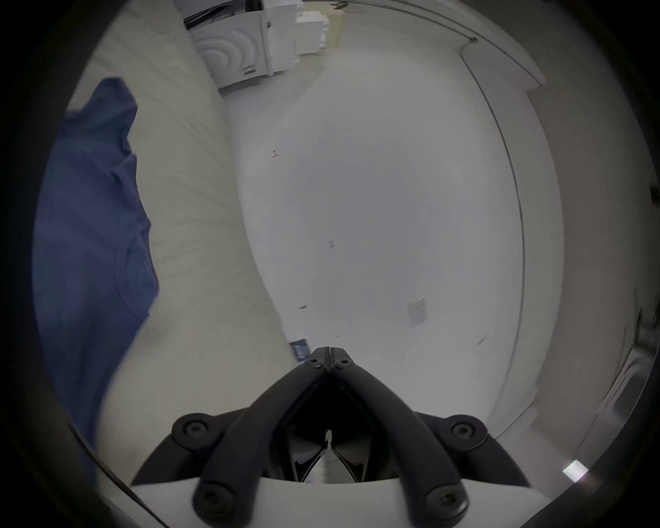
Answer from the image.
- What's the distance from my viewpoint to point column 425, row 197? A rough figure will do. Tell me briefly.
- Estimated at 1231 millimeters.
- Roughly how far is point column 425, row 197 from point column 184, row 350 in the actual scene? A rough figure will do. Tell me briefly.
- ~1491 millimeters
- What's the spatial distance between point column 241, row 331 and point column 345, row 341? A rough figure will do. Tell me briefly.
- 892 millimeters
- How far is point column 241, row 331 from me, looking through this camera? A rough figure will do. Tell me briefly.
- Roughly 571 millimeters.
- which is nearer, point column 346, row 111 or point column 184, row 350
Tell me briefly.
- Point column 184, row 350, I think.
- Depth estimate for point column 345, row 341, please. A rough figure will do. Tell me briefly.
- Its depth is about 1302 millimeters.
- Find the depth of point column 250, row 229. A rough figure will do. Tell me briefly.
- It's about 1093 millimeters away.
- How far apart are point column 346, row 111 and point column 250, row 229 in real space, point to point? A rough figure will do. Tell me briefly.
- Around 1022 millimeters.
